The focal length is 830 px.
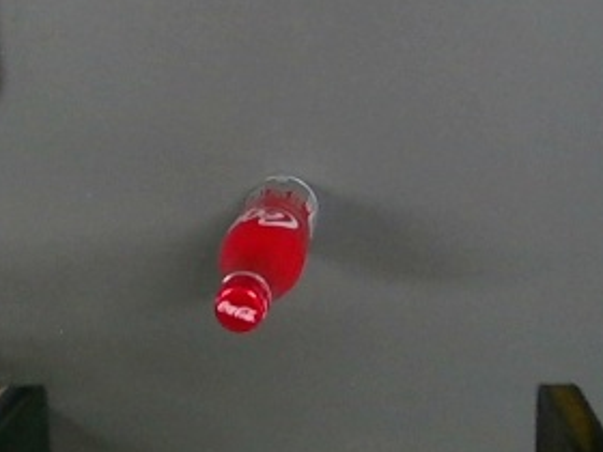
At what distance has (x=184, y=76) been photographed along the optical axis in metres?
0.608

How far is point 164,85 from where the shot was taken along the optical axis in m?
0.611

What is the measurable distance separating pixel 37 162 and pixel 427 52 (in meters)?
0.304

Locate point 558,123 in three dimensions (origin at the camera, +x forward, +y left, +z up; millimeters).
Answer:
(598, -189, 75)

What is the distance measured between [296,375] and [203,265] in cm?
11.3

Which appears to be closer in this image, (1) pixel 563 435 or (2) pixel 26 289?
(1) pixel 563 435

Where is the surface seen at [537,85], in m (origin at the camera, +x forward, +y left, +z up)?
(0.591, -0.172, 0.103)

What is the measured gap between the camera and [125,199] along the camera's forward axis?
638mm

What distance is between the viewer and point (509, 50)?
0.585 m

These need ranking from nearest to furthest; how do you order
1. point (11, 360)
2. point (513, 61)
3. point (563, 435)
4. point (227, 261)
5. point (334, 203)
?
point (563, 435) → point (227, 261) → point (513, 61) → point (334, 203) → point (11, 360)

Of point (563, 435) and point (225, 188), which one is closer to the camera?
point (563, 435)

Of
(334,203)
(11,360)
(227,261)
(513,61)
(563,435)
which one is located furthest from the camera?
(11,360)

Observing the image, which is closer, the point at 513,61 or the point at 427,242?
the point at 513,61

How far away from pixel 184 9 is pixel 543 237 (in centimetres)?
31.6

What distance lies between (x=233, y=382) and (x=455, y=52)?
0.308 m

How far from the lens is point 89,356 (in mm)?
678

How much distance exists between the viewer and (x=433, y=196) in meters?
0.621

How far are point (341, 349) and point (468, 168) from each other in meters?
0.172

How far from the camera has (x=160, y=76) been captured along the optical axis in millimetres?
609

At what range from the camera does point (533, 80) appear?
0.590 m

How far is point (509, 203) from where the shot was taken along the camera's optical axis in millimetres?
618

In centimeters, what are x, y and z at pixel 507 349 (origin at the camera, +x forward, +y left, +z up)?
(65.2, -15.9, -9.4)

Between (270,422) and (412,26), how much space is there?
13.00 inches
